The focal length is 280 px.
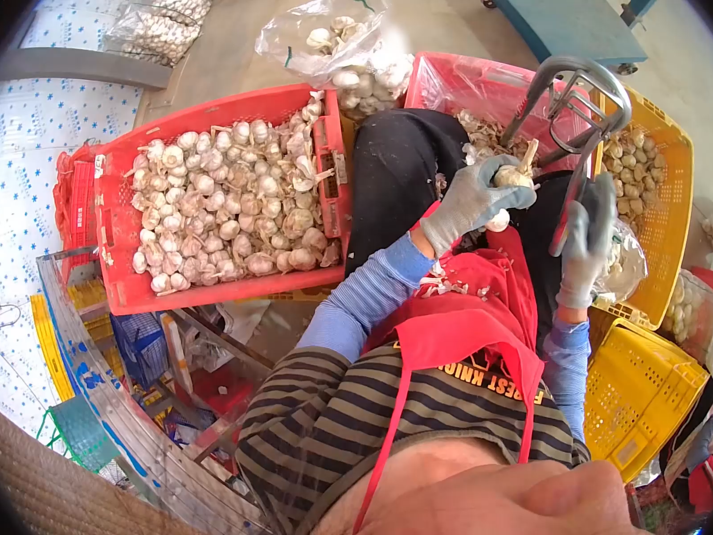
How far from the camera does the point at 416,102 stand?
0.53 metres

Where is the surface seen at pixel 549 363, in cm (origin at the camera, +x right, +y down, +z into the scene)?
(28.0, 14.0, 30.9)

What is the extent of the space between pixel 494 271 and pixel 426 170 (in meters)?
0.21

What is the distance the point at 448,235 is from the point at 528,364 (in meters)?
0.18

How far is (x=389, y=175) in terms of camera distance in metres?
0.39

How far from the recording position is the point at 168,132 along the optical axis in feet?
1.62

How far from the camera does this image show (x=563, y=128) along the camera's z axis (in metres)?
0.42

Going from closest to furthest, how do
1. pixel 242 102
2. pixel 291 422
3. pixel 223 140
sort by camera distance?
pixel 291 422 → pixel 242 102 → pixel 223 140

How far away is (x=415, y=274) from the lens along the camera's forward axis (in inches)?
14.04

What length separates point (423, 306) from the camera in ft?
1.41

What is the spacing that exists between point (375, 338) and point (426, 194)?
24.8 centimetres

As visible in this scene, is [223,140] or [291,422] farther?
[223,140]

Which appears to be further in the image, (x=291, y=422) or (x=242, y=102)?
(x=242, y=102)

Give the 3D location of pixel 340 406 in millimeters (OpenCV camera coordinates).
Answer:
(-14, 114, 205)

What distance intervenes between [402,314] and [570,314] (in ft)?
0.85

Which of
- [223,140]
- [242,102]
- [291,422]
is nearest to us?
[291,422]

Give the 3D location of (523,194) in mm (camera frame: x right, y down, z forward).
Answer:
(196, -87, 272)

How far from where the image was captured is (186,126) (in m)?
0.50

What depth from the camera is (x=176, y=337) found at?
79.2 cm

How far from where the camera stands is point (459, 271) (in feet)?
1.49

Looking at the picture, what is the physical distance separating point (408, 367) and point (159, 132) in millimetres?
721

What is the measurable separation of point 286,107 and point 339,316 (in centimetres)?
51.1
